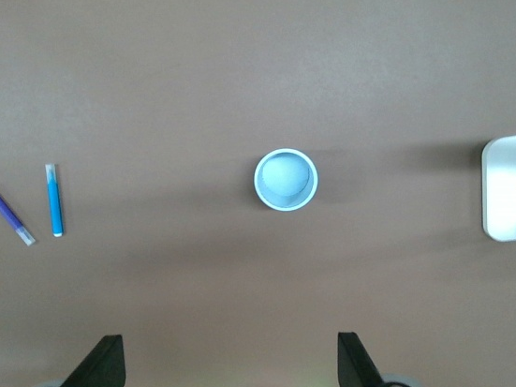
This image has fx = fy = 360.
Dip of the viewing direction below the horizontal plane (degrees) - 79°
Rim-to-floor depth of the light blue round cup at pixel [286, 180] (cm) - 9.1 cm
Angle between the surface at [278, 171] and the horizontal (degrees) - 4°
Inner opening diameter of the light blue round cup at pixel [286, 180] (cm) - 8.2 cm
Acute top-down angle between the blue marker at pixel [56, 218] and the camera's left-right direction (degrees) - 89°
